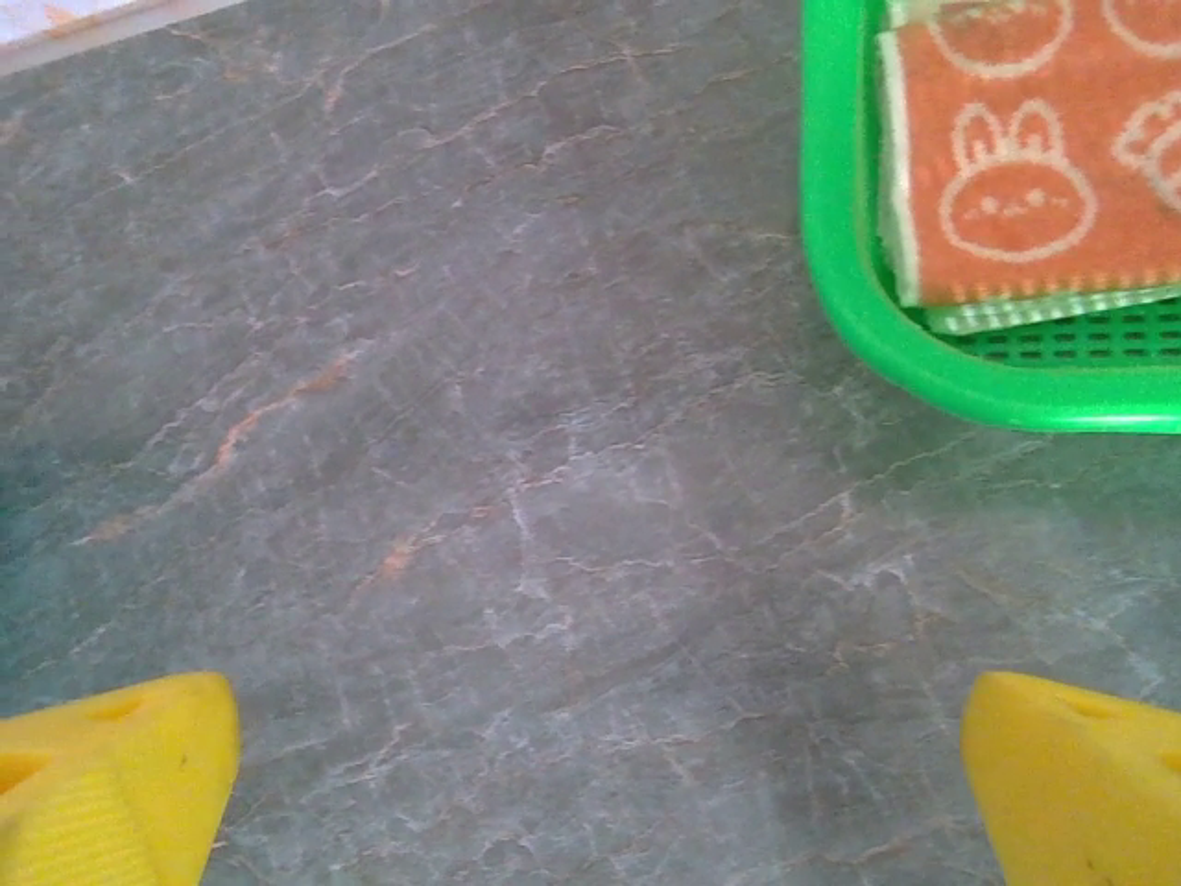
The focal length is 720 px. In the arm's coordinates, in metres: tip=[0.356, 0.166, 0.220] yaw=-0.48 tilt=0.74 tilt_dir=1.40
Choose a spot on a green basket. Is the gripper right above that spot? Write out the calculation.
Green basket: pixel (1063, 386)
Spot straight below the gripper: (737, 646)
Offset right in the picture ≈ 0.096 m
Offset up in the picture ≈ 0.070 m
Picture right, in the arm's axes = (cos(yaw), sin(yaw)) = (cos(-0.48), sin(-0.48)) = (0.887, -0.462)
Picture up, in the arm's axes = (-sin(yaw), cos(yaw)) = (0.462, 0.887)
Move = offset right × picture right + offset up × picture up = 0.096 × (0.887, -0.462) + 0.070 × (0.462, 0.887) = (0.117, 0.018) m
New position = tip + move = (0.356, 0.166) + (0.117, 0.018) = (0.473, 0.184) m
Distance to move = √(0.117² + 0.018²) = 0.118 m
Lined up (within 0.02 m)? 0.118 ≥ 0.02, so no
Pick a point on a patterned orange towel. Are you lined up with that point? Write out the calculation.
Patterned orange towel: pixel (1030, 143)
Spot straight below the gripper: (737, 646)
Offset right in the picture ≈ 0.117 m
Offset up in the picture ≈ 0.177 m
Picture right, in the arm's axes = (cos(yaw), sin(yaw)) = (cos(-0.48), sin(-0.48)) = (0.887, -0.462)
Picture up, in the arm's axes = (-sin(yaw), cos(yaw)) = (0.462, 0.887)
Move = offset right × picture right + offset up × picture up = 0.117 × (0.887, -0.462) + 0.177 × (0.462, 0.887) = (0.186, 0.103) m
New position = tip + move = (0.356, 0.166) + (0.186, 0.103) = (0.542, 0.269) m
Distance to move = √(0.186² + 0.103²) = 0.213 m
Lined up (within 0.02 m)? 0.213 ≥ 0.02, so no
